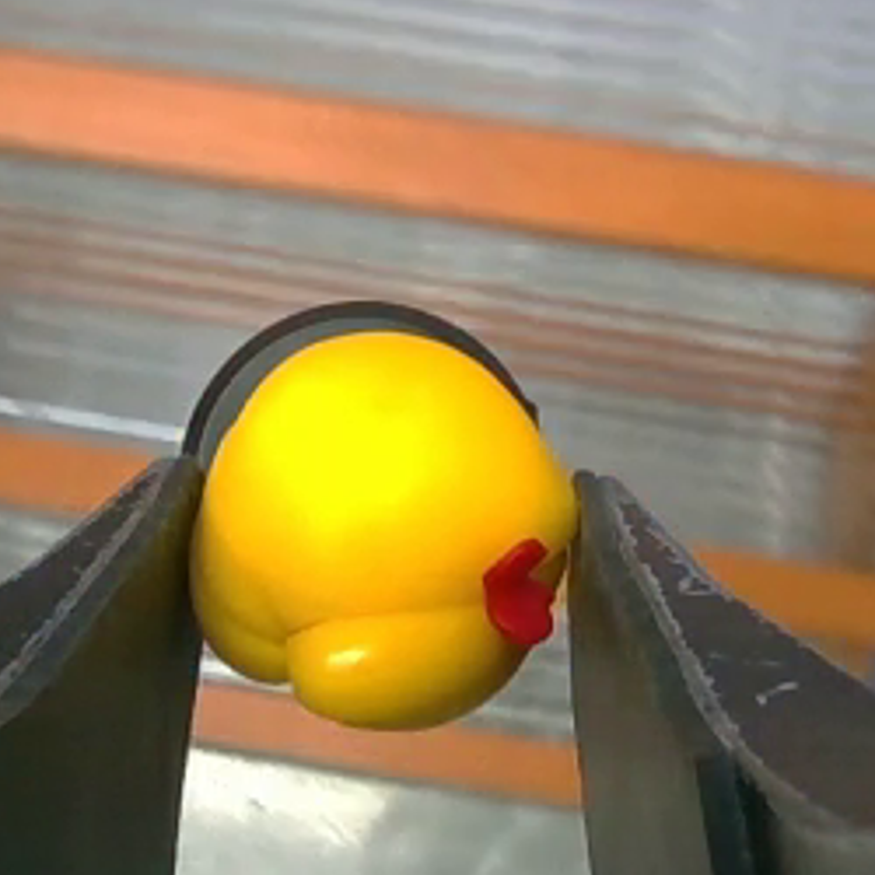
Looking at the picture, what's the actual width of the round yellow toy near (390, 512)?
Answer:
About 3.6 cm
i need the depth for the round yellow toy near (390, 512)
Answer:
About 12.1 cm
